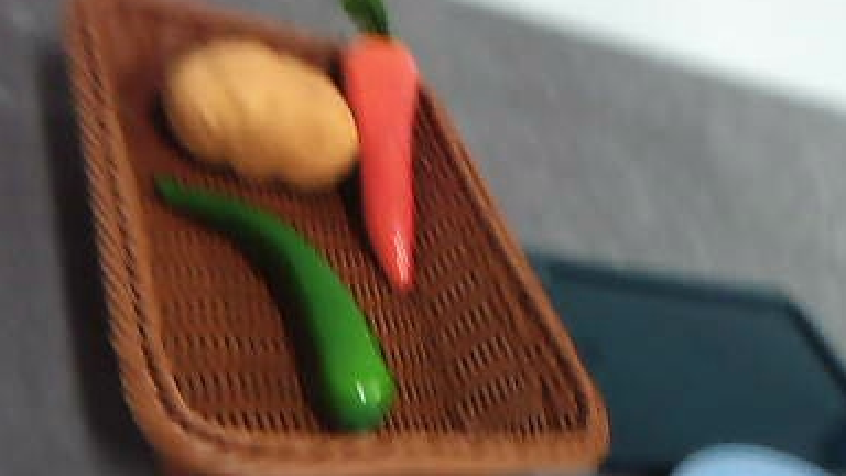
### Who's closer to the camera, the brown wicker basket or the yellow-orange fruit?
The brown wicker basket

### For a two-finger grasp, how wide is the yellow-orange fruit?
Roughly 6.4 centimetres

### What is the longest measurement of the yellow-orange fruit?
Roughly 9.5 centimetres

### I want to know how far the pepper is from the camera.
Roughly 43.0 centimetres

